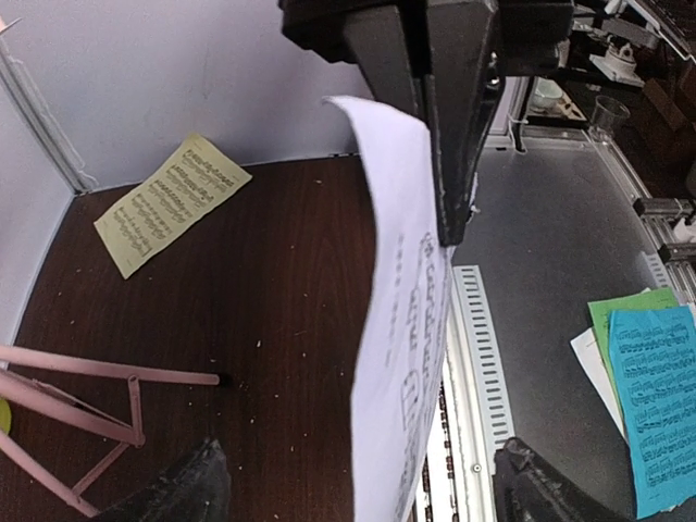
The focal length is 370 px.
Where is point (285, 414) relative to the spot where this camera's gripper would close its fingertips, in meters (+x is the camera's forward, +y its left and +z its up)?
(0.324, 0.089, -0.120)

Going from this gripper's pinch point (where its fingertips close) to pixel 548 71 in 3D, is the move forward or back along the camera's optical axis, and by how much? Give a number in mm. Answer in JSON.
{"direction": "forward", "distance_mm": 28}

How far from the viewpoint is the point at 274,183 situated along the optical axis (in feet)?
2.092

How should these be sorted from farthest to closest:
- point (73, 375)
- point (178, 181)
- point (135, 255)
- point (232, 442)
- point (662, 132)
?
1. point (662, 132)
2. point (178, 181)
3. point (135, 255)
4. point (73, 375)
5. point (232, 442)

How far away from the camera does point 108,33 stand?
0.453 metres

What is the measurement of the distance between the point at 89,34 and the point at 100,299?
0.486 metres

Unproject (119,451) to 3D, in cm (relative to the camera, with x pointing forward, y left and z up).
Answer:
(33.6, 28.3, -21.3)

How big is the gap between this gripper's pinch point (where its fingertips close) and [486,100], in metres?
0.130

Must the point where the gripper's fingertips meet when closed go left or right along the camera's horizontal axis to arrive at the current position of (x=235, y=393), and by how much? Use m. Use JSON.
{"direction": "left", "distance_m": 0.157}

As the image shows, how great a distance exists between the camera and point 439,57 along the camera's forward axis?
0.091 metres

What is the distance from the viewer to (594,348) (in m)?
0.432

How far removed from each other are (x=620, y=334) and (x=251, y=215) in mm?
610

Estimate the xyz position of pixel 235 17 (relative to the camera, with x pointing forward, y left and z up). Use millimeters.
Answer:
(480, 201, 418)

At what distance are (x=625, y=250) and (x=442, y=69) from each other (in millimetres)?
620

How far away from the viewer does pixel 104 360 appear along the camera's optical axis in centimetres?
45.6

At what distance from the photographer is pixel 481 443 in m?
0.383

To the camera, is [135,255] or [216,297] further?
[135,255]

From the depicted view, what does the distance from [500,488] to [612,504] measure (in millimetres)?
438

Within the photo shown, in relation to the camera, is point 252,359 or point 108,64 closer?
point 252,359

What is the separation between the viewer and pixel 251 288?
0.518m

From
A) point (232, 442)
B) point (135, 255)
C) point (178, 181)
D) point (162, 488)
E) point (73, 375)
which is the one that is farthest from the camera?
point (178, 181)

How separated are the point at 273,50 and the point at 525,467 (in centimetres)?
65.9

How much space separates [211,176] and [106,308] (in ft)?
1.038

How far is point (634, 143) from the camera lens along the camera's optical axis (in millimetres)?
1971

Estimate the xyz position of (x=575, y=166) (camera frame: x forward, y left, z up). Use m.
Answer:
(0.639, -0.447, 0.216)

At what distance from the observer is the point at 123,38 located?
0.470m

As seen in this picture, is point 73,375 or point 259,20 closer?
point 73,375
